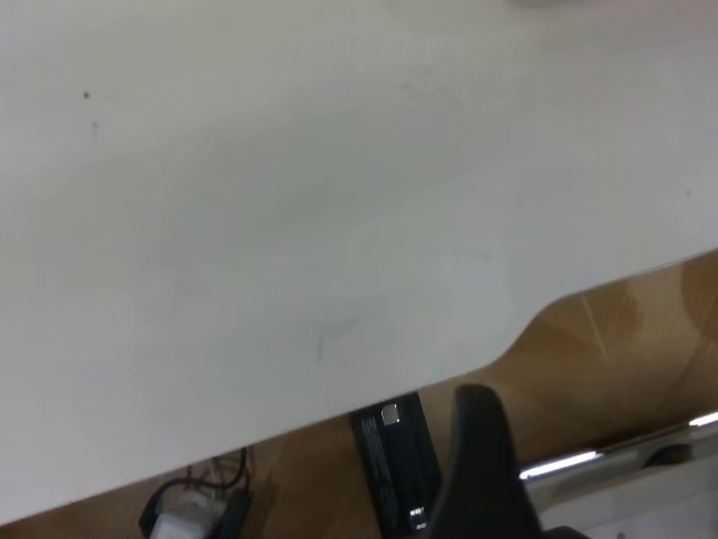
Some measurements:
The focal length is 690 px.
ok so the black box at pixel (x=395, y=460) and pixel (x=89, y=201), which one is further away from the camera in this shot black box at pixel (x=395, y=460)
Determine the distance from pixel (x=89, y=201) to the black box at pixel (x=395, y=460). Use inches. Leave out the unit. 33.8
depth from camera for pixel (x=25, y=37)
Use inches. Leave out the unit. 17.1
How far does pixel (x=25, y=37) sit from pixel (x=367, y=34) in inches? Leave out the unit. 8.4
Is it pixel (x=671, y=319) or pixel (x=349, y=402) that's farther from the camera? pixel (x=671, y=319)
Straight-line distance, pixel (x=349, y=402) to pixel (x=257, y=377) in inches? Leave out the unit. 2.2
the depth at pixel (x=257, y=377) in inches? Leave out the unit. 15.7
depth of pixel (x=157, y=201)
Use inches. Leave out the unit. 16.4
